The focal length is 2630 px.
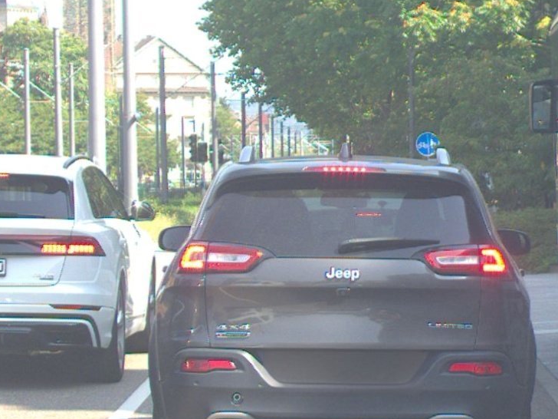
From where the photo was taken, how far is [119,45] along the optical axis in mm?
50777

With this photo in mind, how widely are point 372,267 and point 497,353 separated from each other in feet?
2.27

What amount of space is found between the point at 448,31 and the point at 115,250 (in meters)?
49.3

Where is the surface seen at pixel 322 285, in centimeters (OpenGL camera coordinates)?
(19, -34, -1189)

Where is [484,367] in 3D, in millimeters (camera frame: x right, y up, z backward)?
(941, -716, -12021)

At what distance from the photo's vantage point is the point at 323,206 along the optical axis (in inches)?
477

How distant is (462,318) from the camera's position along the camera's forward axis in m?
11.9

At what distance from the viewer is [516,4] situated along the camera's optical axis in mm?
66852

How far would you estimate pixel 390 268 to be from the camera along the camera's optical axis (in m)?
11.9

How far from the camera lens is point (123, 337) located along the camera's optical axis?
1866 centimetres

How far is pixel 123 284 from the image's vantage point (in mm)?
18652

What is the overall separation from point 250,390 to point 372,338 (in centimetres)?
61

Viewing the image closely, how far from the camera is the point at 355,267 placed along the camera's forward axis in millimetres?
11913

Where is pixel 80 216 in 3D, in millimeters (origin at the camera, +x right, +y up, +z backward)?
(-1406, -45, -18659)

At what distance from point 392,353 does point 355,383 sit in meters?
0.22

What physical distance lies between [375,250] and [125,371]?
7.12 m

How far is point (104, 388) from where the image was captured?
18.8 m
